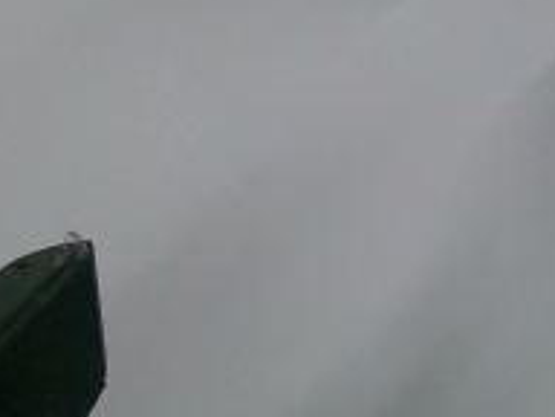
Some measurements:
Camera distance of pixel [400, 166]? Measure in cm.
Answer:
Roughly 21.3 cm from the viewpoint.
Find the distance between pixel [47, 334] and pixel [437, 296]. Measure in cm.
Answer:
Just about 12.8 cm.
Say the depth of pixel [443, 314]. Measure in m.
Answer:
Pixel [443, 314] sits about 0.179 m away.
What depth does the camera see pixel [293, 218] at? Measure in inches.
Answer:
Around 8.3 in.
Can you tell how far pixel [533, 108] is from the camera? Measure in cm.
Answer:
Around 21.5 cm.
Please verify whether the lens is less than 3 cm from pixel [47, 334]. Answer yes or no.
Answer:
No.
